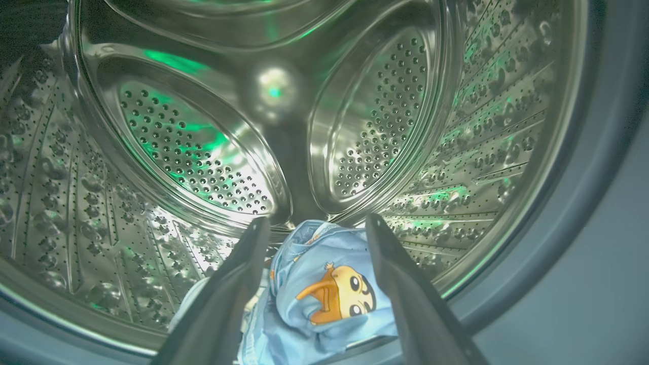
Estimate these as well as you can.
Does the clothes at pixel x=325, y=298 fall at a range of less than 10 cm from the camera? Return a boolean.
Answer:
false
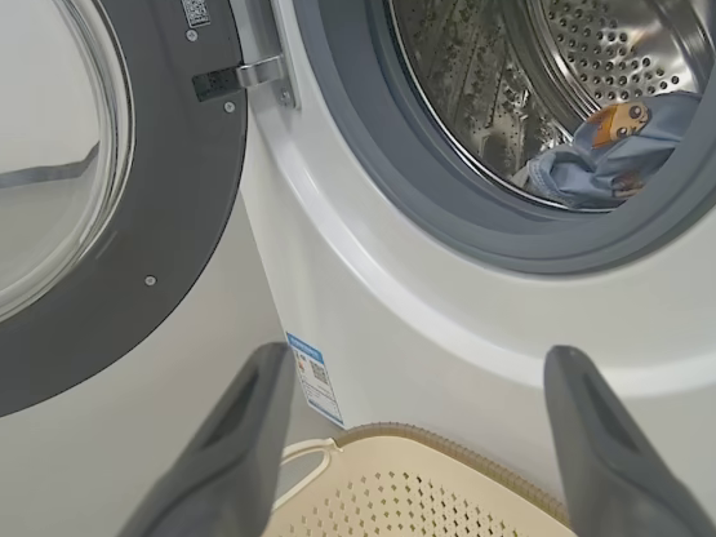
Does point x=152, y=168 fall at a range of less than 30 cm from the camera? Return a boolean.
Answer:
false
